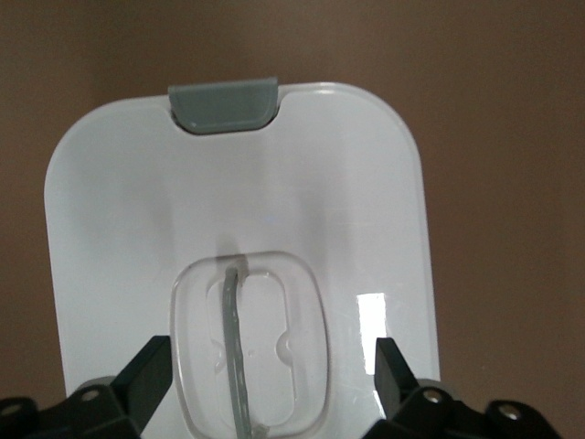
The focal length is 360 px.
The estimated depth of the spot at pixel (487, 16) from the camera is 382 millimetres.
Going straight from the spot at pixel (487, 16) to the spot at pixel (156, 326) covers 444 millimetres.
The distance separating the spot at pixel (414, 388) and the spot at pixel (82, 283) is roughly 198 millimetres.
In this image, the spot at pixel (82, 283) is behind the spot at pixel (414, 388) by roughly 102 millimetres.
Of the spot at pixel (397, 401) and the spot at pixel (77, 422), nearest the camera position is the spot at pixel (77, 422).
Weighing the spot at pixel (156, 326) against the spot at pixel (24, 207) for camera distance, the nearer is the spot at pixel (156, 326).
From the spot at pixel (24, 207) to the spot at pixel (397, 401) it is 406 millimetres.
